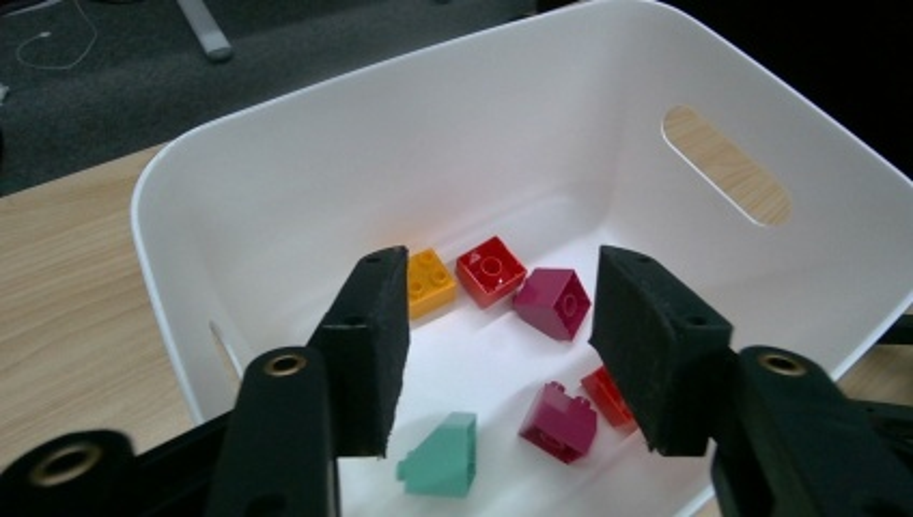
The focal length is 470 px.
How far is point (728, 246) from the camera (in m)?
0.260
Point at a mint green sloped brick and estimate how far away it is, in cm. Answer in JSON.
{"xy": [442, 462], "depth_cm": 22.8}
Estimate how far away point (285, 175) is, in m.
0.199
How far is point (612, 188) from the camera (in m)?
0.320
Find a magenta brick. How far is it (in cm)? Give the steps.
Position in the image: (558, 421)
Endpoints: (532, 407), (592, 440)
Size in the image = √((592 - 532)² + (440 - 407)²) = 68 px
True size ≈ 3.6 cm
Depth = focal length × true size / size in the image = 470 × 3.6 / 68 = 24.9 cm
